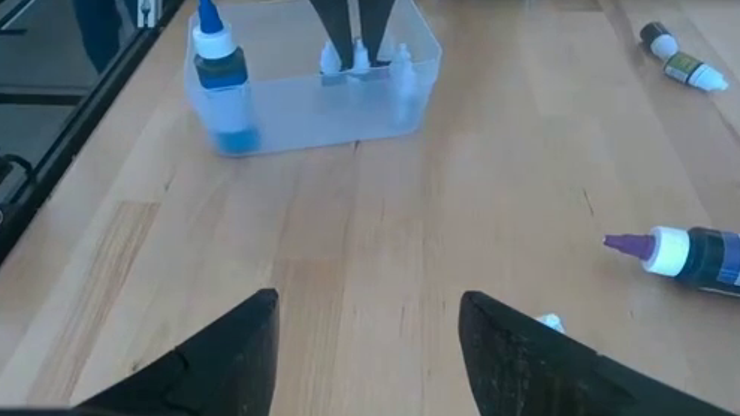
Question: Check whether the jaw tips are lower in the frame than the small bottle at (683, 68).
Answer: yes

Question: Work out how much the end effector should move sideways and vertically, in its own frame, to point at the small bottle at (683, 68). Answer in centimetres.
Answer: right 29.3, then up 4.7

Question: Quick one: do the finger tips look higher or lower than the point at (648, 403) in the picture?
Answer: higher

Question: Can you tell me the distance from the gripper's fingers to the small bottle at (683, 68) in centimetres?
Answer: 44.8

